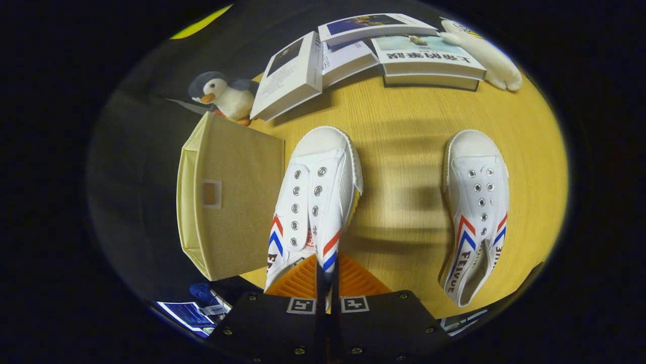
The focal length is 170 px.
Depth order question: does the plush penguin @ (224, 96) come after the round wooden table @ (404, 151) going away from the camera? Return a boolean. true
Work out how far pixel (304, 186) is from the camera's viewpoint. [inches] I'd estimate 5.8 inches.
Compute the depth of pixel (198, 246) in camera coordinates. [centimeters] The camera is 26.4 centimeters from pixel (198, 246).
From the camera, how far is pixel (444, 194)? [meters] Estimated at 0.184 meters.
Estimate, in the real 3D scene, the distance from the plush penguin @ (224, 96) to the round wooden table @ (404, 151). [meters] My estimate is 0.417 meters.
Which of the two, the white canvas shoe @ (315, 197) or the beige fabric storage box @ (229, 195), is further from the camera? That would be the beige fabric storage box.
